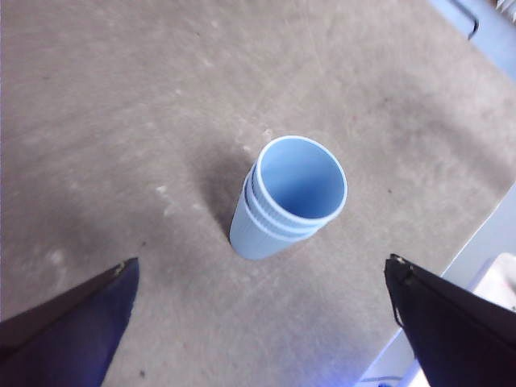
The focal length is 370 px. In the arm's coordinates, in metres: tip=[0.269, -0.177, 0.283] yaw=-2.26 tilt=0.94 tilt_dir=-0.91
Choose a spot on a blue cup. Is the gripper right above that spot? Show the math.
Blue cup: at (294, 189)
Going straight down, the gripper lands at: (184, 370)
Gap right in the image ≈ 0.088 m
Gap up in the image ≈ 0.166 m
Image right, in the arm's axes = (cos(yaw), sin(yaw)) = (cos(-2.26), sin(-2.26)) = (-0.636, -0.772)
Image up, in the arm's axes = (-sin(yaw), cos(yaw)) = (0.772, -0.636)
Move = gap right · image right + gap up · image up = 0.088 · (-0.636, -0.772) + 0.166 · (0.772, -0.636) = (0.072, -0.174) m
Goal = tip + move = (0.269, -0.177) + (0.072, -0.174) = (0.341, -0.351) m
Length of the move = √(0.072² + (-0.174)²) = 0.188 m
Lined up (within 0.02 m)? 0.188 ≥ 0.02, so no
